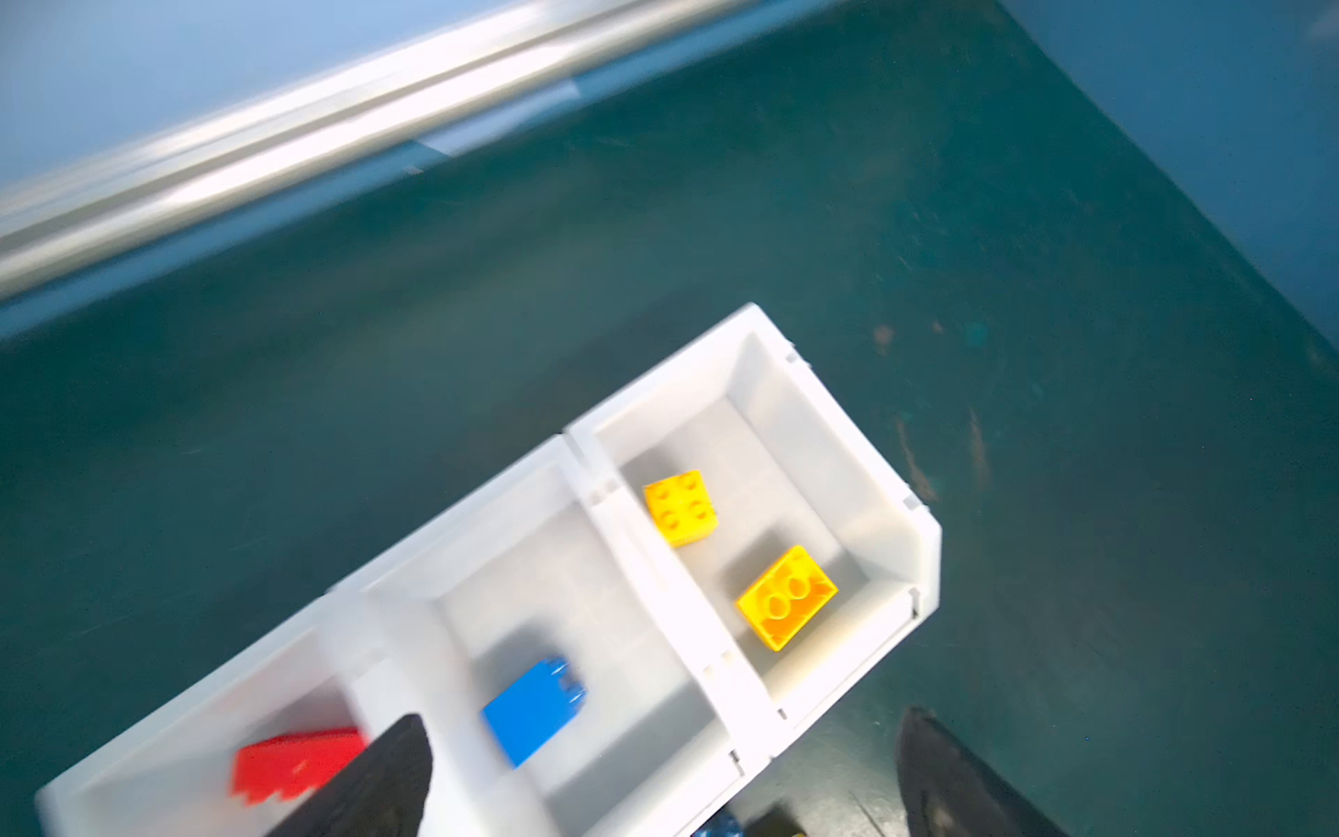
Does the blue brick at x=535, y=710 have a width larger than 6 centimetres? (yes/no)
=> No
What's the camera's distance to the red brick at x=298, y=764? (Unit: centimeters) Digits only.
=> 22.9
How far does the camera sit from the blue brick at x=535, y=710? (Unit: centimeters) Digits only.
=> 23.2
